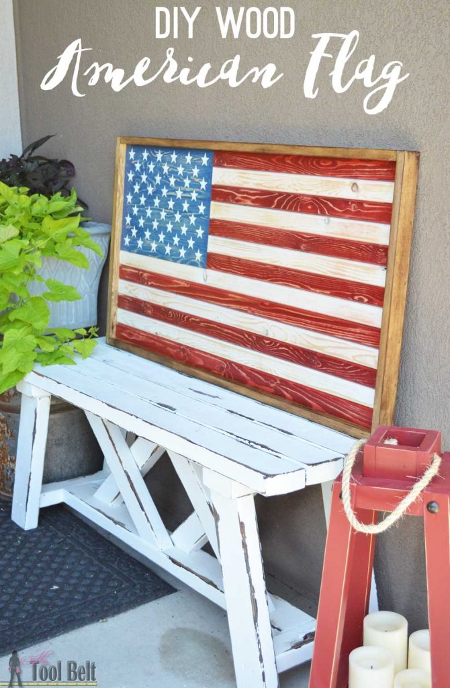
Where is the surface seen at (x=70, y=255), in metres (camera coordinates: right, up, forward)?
(-0.52, 0.30, 2.69)

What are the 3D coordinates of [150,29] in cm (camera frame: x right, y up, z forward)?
(-26, 109, 278)

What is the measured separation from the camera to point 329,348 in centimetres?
213

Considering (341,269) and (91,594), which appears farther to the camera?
(91,594)

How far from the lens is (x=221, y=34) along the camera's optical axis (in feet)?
8.15

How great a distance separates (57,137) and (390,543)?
7.30ft

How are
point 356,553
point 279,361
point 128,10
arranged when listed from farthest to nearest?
1. point 128,10
2. point 279,361
3. point 356,553

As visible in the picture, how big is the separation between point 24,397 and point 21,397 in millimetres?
88

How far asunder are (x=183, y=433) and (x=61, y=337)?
2.92 ft

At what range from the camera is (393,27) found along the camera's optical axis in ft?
6.42

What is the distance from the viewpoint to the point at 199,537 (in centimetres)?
243

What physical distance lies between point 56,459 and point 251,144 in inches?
58.2

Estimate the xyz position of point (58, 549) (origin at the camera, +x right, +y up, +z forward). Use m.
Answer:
(-0.57, -0.70, 2.73)

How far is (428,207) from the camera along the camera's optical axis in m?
1.92

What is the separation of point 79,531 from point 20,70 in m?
2.08

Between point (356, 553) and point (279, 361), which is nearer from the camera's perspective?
point (356, 553)

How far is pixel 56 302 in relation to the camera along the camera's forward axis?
302cm

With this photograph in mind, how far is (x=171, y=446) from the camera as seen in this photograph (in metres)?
2.05

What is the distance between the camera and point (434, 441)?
169 centimetres

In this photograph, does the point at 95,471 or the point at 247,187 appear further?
the point at 95,471

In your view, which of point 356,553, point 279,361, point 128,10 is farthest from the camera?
point 128,10

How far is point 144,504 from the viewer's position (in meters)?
2.54

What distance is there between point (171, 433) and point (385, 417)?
0.54 metres
